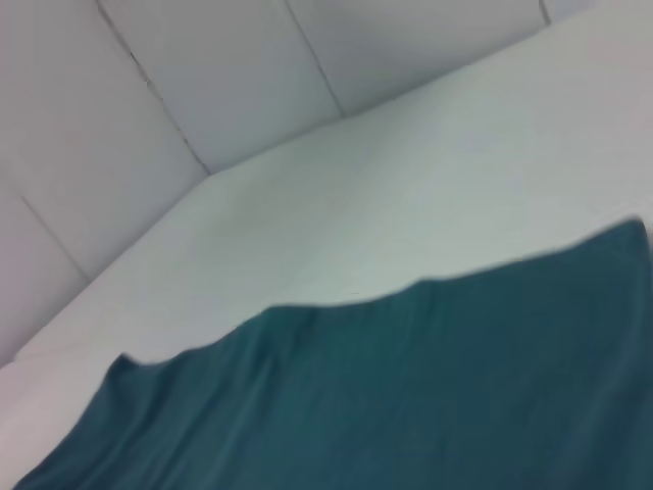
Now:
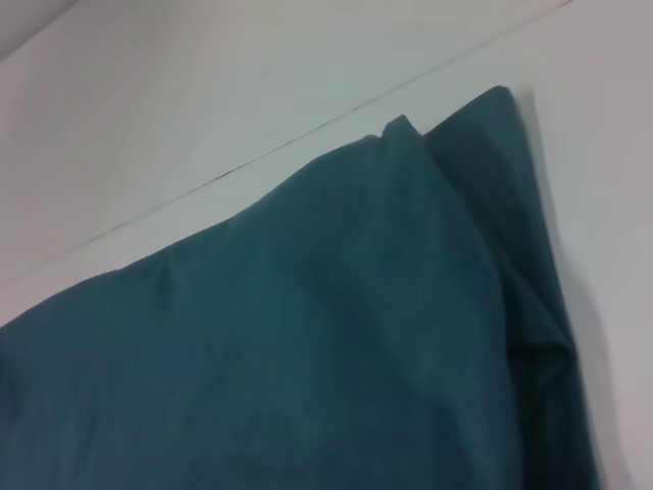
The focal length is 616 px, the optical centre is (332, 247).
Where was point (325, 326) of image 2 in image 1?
[463, 359]
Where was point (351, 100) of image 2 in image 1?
[517, 220]
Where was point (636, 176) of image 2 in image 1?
out of view
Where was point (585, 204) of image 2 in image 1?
out of view
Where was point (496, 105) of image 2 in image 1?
[635, 232]
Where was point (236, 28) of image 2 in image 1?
[433, 164]
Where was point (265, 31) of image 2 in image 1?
[457, 169]
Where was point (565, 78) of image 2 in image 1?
out of view
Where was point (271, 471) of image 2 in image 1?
[398, 447]
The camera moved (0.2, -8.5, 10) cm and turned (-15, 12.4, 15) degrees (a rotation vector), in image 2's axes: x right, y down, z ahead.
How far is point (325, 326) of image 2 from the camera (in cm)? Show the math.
In image 1: (463, 359)
Lens distortion: small
With the camera's turn undone = (463, 359) rotated by (15, -12.4, -15) degrees = (331, 178)
Shift in y = 178 − 326 = -148 px
Pixels from centre = 178 − 247 = -69 px
Depth = (focal length × move down − pixels from centre × move ahead) / shift = (616 × (-8.5) − (-69) × 10) / (-148) = (-5236 − (-690)) / (-148) = -4546 / (-148) = 30.7 cm
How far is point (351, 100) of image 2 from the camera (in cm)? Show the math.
In image 1: (517, 220)
Lens distortion: small
With the camera's turn undone = (517, 220) rotated by (15, -12.4, -15) degrees = (351, 27)
Shift in y = 27 − 100 = -73 px
Pixels from centre = 27 − 247 = -220 px
Depth = (focal length × move down − pixels from centre × move ahead) / shift = (616 × (-8.5) − (-220) × 10) / (-73) = (-5236 − (-2200)) / (-73) = -3036 / (-73) = 41.6 cm
